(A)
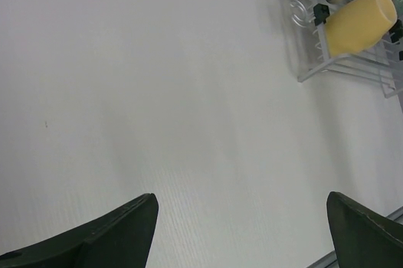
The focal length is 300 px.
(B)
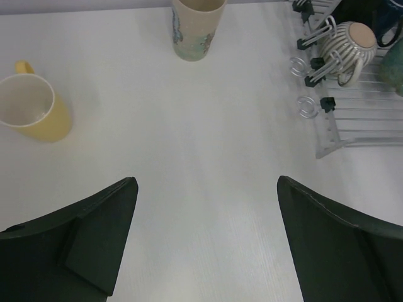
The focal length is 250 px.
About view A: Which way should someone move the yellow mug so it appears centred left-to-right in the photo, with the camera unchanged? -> Left.
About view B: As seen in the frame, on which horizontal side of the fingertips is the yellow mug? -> Left.
